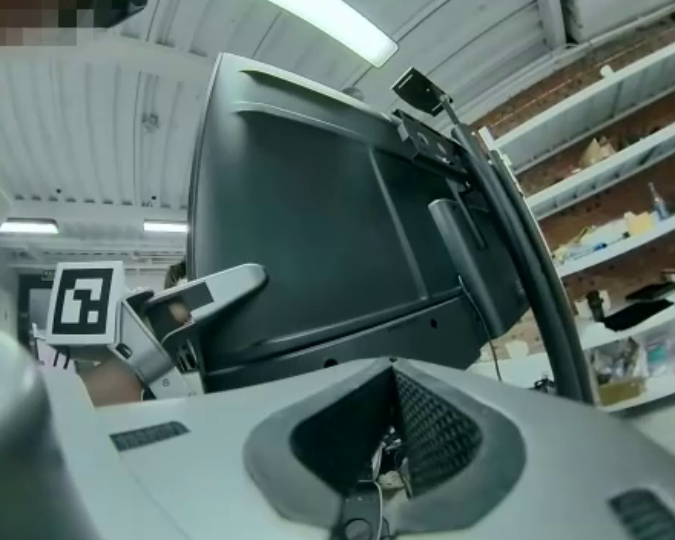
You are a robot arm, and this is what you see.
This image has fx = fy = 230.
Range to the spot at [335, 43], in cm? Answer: Close to 124.1 cm.
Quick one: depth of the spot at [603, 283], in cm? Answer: About 97.7 cm from the camera.
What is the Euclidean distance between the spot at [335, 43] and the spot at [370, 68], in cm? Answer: Roughly 37.0 cm in a straight line.
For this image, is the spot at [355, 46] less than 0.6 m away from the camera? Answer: nope
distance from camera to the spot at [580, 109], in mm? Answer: Close to 691 mm.
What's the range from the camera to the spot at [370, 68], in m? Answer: Its depth is about 1.468 m.
